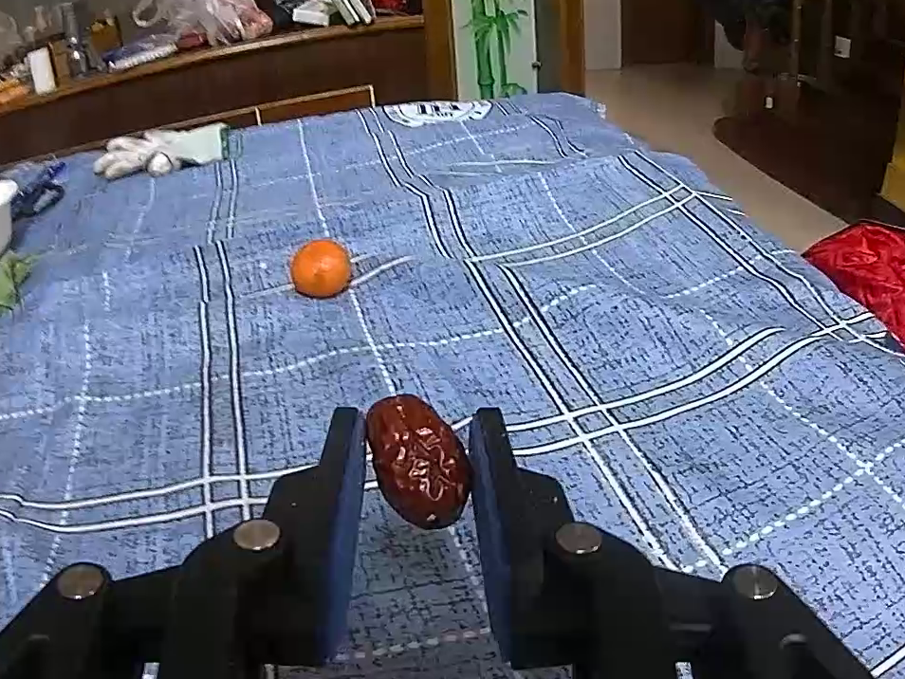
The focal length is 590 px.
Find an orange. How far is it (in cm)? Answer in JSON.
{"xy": [322, 265], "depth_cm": 33.2}
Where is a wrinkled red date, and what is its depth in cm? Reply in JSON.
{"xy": [421, 466], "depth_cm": 11.4}
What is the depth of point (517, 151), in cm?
51.0
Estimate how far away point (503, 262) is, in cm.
35.4
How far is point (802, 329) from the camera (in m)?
0.254
